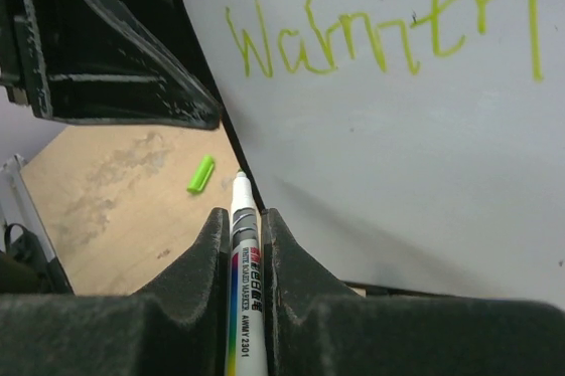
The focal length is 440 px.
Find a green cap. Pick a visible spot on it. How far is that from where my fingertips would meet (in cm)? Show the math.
Where the fingertips would meet: at (246, 250), depth ≈ 14.8 cm
Green cap: at (199, 174), depth ≈ 43.1 cm
Forward = object depth − fingertip depth = 43.1 − 14.8 = 28.3 cm
Right of the fingertips ≈ -4.9 cm
Down from the fingertips ≈ -2.4 cm
Total distance = √(forward² + right² + down²) = √(28.3² + (-4.9)² + (-2.4)²) = 28.8 cm
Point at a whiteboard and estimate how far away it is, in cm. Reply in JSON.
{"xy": [441, 146], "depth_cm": 19.2}
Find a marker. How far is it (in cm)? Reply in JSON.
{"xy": [248, 260], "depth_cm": 11.6}
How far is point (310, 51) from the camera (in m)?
0.194
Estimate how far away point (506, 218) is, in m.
0.199
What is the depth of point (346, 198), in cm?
23.7
